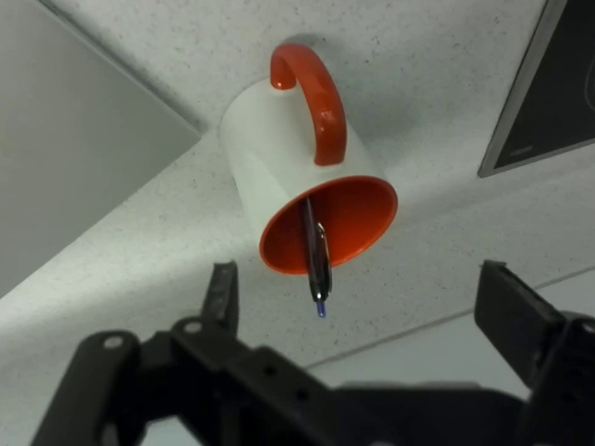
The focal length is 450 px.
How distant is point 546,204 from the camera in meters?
0.491

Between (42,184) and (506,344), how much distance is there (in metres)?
0.255

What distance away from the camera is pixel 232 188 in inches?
13.81

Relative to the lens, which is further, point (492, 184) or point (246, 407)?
point (492, 184)

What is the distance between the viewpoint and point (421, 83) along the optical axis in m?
0.334

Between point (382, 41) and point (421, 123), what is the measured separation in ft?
0.306

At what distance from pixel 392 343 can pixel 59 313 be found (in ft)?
0.992

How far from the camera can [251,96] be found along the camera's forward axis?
0.914 feet

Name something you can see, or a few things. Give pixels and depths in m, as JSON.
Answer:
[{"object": "mug", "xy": [271, 142], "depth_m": 0.251}, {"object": "pen", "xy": [318, 266], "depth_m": 0.275}]

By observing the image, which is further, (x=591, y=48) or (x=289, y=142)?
(x=591, y=48)

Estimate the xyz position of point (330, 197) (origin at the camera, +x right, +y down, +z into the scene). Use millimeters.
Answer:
(21, -17, 301)

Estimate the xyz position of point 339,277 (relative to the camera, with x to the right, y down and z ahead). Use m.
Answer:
(0.040, 0.053, 0.450)

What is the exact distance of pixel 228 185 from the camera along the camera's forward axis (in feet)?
1.139

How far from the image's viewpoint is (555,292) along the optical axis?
1.450 ft

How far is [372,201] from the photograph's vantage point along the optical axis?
0.907ft

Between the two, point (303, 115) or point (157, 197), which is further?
point (157, 197)

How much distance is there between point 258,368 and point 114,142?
20.9 centimetres

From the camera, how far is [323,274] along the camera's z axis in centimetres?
27.5
